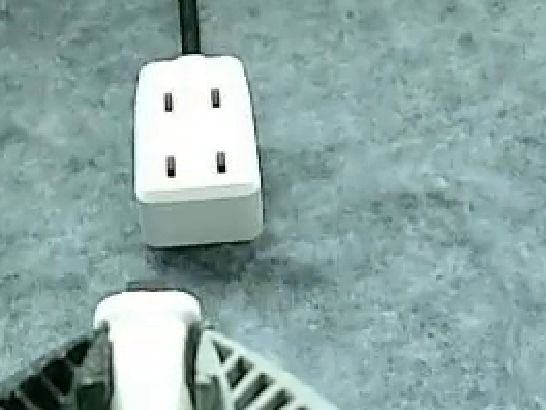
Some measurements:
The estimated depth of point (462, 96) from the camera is 0.266 m.
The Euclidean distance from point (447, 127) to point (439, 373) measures 0.073 m.
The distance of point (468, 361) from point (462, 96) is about 0.081 m.
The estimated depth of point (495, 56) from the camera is 0.275 m.
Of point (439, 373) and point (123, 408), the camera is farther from point (439, 373).
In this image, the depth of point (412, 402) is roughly 0.212 m.
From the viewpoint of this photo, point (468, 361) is 0.218 m away.
